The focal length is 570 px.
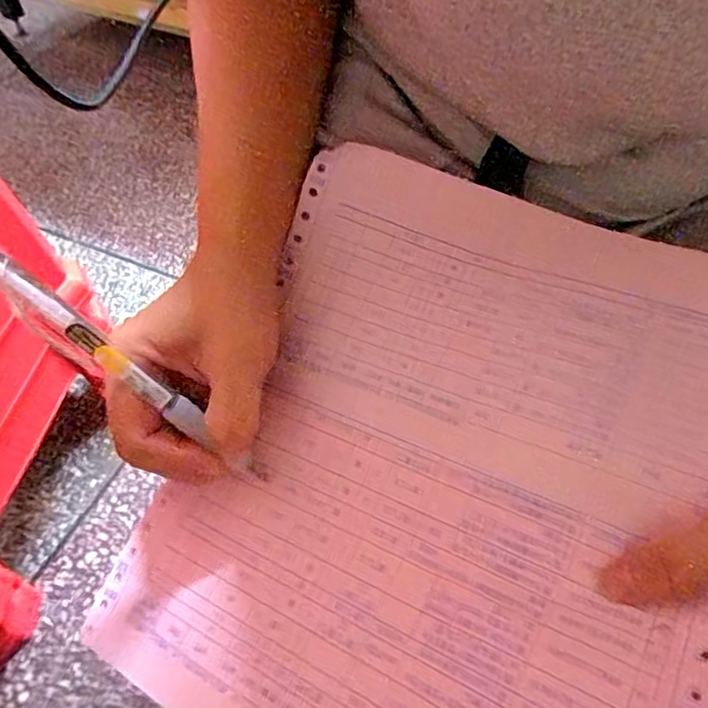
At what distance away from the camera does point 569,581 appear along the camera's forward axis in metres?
0.207

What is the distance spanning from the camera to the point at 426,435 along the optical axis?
0.817 ft

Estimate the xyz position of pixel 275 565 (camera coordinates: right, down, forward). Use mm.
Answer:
(-34, 93, 246)

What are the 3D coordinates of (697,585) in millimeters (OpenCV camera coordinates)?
(118, 79, 187)

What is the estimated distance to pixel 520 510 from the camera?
0.737 feet

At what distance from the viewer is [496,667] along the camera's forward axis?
194 mm

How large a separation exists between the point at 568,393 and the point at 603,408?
0.050ft

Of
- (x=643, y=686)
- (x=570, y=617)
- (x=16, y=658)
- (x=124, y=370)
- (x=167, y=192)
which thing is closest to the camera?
(x=643, y=686)

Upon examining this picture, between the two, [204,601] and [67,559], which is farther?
[67,559]

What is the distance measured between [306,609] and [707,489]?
0.534 feet

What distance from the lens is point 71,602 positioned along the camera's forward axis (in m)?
0.502

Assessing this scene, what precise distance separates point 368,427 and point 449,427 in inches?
1.48

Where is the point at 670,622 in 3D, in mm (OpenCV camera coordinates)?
(107, 91, 184)

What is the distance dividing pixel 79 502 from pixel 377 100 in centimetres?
47.0

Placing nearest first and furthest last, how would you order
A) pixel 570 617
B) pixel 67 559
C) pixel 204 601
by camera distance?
pixel 570 617
pixel 204 601
pixel 67 559

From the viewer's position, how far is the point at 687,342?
23.7 cm

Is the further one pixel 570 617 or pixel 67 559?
pixel 67 559

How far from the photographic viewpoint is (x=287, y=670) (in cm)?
22.2

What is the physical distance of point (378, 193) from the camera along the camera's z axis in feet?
0.974

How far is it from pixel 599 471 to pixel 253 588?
152 mm

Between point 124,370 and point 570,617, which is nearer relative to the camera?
point 570,617

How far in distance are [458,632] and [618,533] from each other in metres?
0.071

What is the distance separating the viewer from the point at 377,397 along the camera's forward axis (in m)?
0.265
